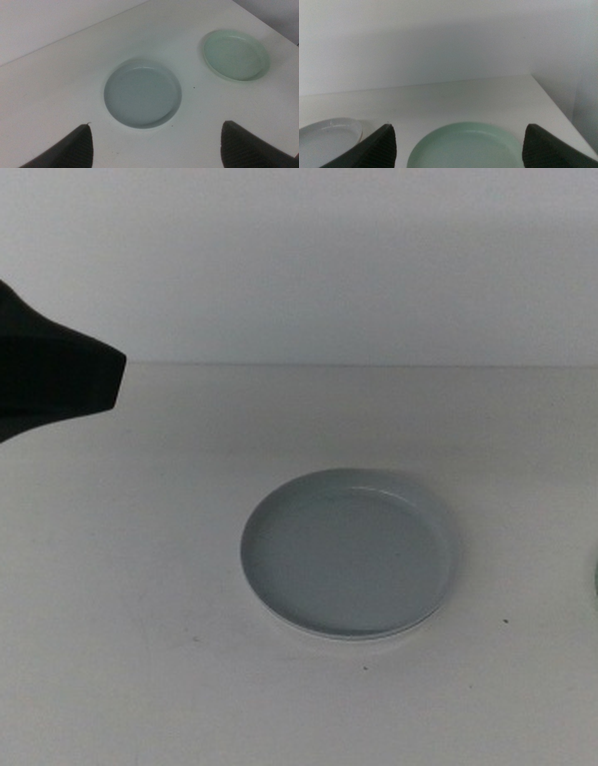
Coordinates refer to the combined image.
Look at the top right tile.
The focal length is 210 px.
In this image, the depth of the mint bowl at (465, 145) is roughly 38.2 centimeters.
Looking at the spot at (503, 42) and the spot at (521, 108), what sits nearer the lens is the spot at (521, 108).
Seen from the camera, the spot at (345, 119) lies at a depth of 48.1 centimeters.
